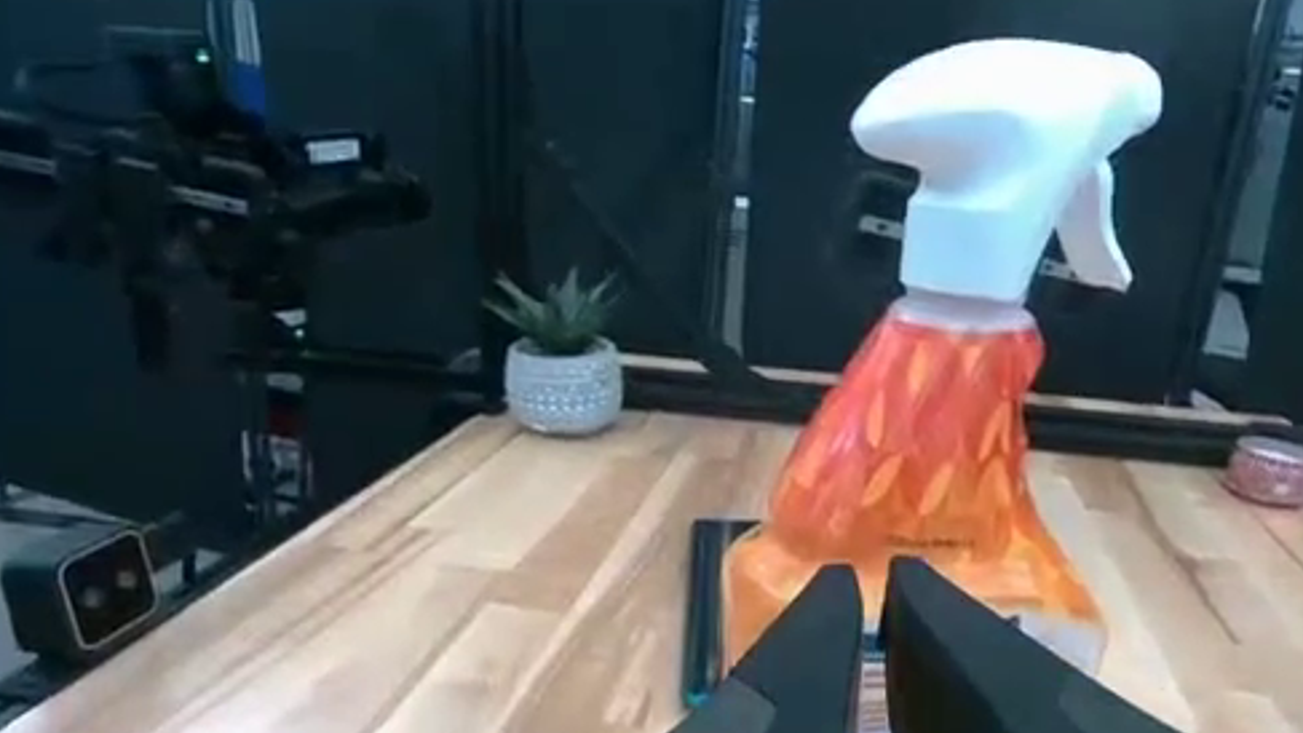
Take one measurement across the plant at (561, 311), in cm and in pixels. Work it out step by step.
True span ≈ 9.1 cm
Opposite edges: (493, 311), (608, 311)
Span in pixels = 608 − 493 = 115 px
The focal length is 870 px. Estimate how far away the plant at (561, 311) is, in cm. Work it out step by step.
Depth = focal length × true span / span in pixels = 870 × 9.1 / 115 = 68.8 cm
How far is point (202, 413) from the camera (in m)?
1.750
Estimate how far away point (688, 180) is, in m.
1.209
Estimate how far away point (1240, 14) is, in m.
1.061
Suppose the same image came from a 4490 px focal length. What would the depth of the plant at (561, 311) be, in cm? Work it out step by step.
Depth = focal length × true span / span in pixels = 4490 × 9.1 / 115 = 355.3 cm
